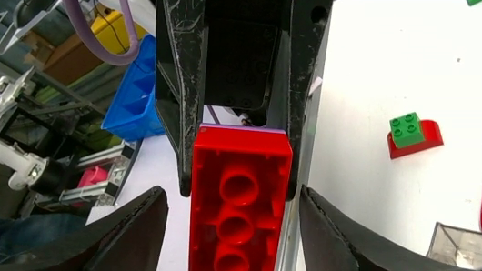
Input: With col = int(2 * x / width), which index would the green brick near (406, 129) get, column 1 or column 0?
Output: Column 1.
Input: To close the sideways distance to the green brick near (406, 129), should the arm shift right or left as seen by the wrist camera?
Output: Right.
